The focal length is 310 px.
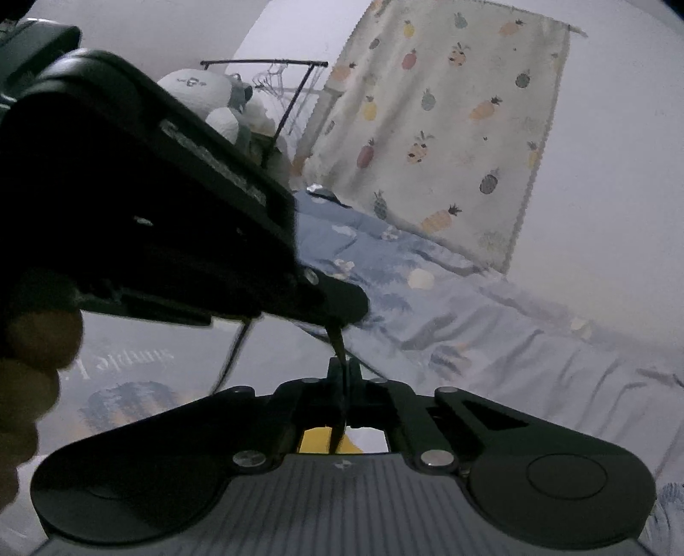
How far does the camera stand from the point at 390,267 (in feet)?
2.945

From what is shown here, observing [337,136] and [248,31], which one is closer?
[337,136]

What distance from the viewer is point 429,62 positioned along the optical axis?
48.42 inches

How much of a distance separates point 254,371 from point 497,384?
523mm

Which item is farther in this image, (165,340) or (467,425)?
(165,340)

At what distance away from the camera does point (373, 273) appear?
0.895 m

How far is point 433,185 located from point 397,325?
2.575 ft

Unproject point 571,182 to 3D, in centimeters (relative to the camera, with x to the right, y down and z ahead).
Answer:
(94.2, -44.1, 101.0)

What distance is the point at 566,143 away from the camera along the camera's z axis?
100.3 cm

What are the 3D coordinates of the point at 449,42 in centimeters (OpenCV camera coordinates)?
(54.2, -123.8, 118.0)

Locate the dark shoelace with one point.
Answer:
[338, 342]

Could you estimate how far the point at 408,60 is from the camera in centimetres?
127.4

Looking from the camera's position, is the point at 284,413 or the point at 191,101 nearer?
the point at 284,413

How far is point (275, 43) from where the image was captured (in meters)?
1.617

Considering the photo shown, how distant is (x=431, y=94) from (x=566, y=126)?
639 mm

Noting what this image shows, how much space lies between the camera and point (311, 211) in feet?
4.353

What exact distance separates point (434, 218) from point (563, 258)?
563 millimetres

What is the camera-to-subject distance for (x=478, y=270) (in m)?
1.063
